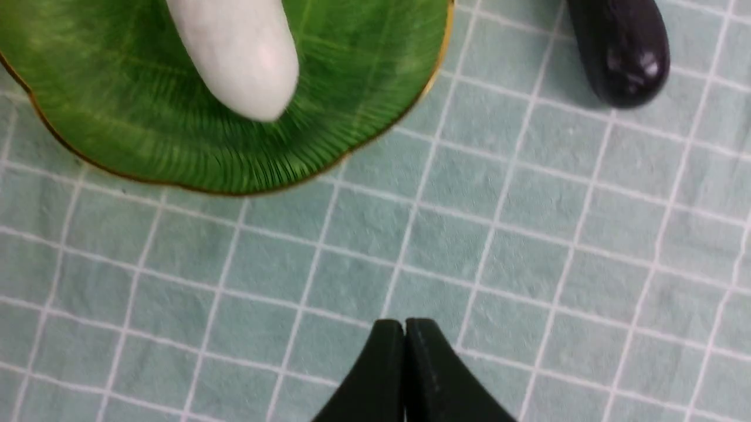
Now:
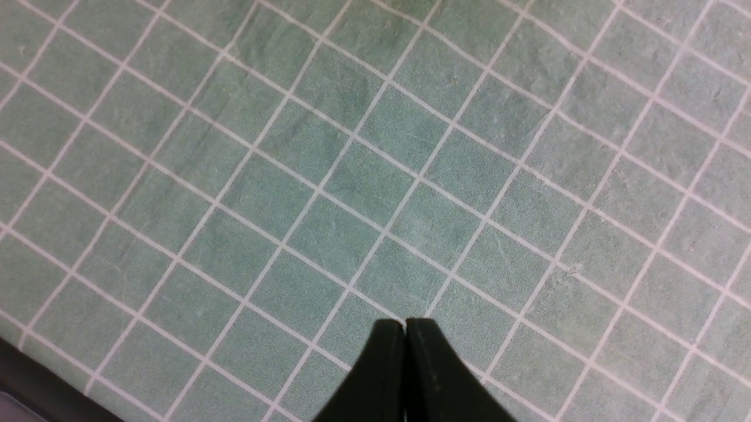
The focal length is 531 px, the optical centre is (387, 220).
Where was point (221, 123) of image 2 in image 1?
[70, 384]
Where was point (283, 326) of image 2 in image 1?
out of view
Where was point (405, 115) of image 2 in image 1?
[251, 319]
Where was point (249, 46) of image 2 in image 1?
[70, 297]
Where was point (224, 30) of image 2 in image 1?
[40, 289]
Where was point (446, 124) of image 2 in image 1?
[296, 314]
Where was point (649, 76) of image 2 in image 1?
[485, 203]
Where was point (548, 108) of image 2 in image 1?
[392, 267]
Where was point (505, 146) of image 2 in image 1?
[361, 319]
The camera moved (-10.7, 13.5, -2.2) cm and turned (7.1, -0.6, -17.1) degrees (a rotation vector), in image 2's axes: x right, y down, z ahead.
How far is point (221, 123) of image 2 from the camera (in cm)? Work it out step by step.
Match in image 1: (70, 384)
Lens distortion: small
With the camera's turn undone = (70, 384) rotated by (-7.1, 0.6, 17.1) degrees = (21, 352)
Parallax in y = 352 - 123 = 229 px
Pixels from centre = 352 - 220 = 132 px
Depth = (focal length × move down - pixels from centre × move ahead) / parallax = (531 × 13.5 - 132 × (-2.2)) / 229 = (7168.5 - (-290.4)) / 229 = 7458.9 / 229 = 32.6 cm
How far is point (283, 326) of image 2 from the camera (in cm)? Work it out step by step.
Match in image 1: out of view, so can't triangulate
Depth ≈ 31.5 cm
